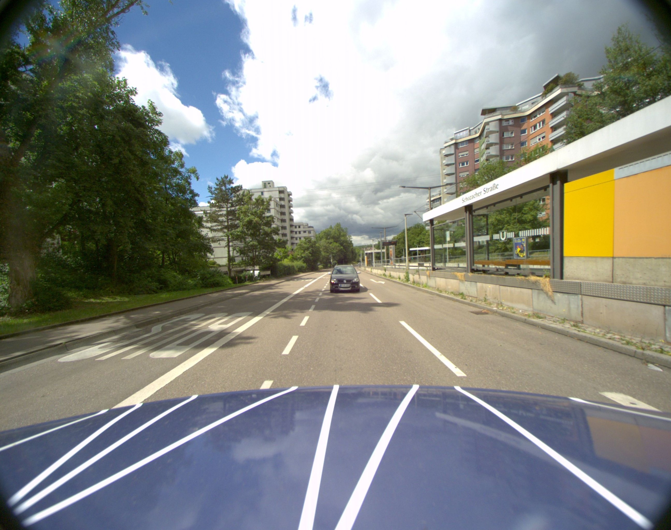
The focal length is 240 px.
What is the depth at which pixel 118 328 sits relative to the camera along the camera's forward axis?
21.3ft

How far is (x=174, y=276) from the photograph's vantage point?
725 inches

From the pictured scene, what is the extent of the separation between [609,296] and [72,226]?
1559 centimetres

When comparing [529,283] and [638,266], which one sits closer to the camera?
[638,266]

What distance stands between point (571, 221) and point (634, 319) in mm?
2078

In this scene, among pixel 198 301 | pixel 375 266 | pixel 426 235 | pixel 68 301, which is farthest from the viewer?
pixel 426 235

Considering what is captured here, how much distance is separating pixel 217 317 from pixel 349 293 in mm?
6979

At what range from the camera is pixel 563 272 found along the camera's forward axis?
514cm

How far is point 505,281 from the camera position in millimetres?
7143

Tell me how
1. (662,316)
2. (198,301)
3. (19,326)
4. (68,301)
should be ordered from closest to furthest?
(662,316), (19,326), (68,301), (198,301)

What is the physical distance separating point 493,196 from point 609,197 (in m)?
3.08

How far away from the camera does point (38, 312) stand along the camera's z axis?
7.88m

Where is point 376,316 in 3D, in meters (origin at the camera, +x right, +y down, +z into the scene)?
(1.22, 1.53, 7.34)

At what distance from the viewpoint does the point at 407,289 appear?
545 inches

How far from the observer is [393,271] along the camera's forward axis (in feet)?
70.4

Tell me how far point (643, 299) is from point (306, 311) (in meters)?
7.74

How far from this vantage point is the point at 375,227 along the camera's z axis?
55462 millimetres

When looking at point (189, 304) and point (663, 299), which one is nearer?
point (663, 299)

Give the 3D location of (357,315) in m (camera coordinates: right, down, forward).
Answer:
(0.68, 1.54, 7.56)

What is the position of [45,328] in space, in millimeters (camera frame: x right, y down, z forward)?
(-7659, 1605, 6198)

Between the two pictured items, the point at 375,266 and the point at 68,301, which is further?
the point at 375,266

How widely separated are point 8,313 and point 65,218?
3.54 metres

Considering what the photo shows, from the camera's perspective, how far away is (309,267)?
53.8 meters
